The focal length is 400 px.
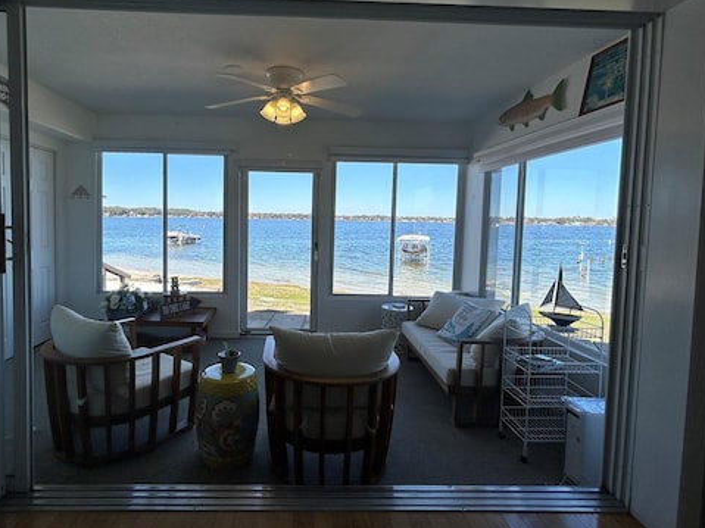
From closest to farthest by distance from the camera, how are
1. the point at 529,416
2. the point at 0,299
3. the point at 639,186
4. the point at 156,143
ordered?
the point at 0,299 → the point at 639,186 → the point at 529,416 → the point at 156,143

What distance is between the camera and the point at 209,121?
434 centimetres

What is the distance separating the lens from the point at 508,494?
1.70 meters

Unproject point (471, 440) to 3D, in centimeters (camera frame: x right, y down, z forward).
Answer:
(77, 116, 285)

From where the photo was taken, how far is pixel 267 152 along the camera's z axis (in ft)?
14.7

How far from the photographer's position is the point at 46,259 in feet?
13.2

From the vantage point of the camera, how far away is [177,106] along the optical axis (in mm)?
3958

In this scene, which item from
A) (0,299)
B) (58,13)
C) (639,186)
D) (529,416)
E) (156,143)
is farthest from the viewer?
(156,143)

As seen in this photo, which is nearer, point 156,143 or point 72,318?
point 72,318

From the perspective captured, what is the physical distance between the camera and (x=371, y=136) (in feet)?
15.1

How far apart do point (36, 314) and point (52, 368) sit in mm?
2433

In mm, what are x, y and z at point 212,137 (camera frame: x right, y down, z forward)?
(-1596, -1442, 4370)

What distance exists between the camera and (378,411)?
2167 millimetres

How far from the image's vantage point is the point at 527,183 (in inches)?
147

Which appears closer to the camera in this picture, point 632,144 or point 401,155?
point 632,144

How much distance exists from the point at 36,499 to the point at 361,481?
1.50 m

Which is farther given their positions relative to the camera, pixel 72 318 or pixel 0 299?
pixel 72 318

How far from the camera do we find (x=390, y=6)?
142 centimetres

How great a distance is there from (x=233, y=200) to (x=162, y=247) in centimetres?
103

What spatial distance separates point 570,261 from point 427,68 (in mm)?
1816

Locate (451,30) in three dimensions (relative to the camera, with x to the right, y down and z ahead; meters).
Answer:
(0.57, -1.38, 2.36)

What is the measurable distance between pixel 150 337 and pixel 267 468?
2650mm

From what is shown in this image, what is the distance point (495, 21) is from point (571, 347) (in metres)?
2.49
